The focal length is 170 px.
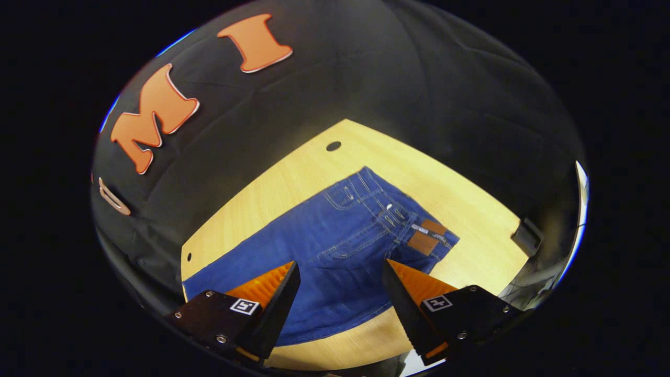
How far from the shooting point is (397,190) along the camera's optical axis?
13.81 inches

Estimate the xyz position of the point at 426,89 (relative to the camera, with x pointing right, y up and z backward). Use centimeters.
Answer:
(33.6, 43.6, -44.2)

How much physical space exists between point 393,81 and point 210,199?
0.89 metres

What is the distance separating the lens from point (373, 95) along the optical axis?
0.54m

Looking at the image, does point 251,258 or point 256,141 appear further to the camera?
point 256,141

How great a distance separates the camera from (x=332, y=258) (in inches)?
11.38

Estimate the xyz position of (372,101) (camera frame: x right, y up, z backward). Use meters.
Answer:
(0.150, 0.419, -0.575)

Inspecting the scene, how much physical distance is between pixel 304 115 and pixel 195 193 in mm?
549

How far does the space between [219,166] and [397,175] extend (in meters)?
0.58

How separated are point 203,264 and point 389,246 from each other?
668 mm

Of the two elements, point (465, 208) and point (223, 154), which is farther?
point (223, 154)

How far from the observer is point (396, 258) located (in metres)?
0.24

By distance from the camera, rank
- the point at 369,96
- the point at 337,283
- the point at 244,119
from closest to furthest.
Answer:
1. the point at 337,283
2. the point at 244,119
3. the point at 369,96

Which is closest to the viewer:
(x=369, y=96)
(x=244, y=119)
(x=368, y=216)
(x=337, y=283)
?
(x=337, y=283)

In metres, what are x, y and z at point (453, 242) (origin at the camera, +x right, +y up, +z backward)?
(0.183, -0.089, -0.205)

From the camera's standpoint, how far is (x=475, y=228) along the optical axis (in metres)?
0.23

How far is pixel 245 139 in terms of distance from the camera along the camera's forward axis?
0.49m

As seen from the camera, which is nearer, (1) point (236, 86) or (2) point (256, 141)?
(1) point (236, 86)

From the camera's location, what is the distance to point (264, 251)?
37.1 centimetres

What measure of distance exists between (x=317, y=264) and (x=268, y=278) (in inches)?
8.00

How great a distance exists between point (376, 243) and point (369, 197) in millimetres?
121

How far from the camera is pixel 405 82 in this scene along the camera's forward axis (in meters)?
0.46

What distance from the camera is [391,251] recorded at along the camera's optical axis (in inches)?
9.83
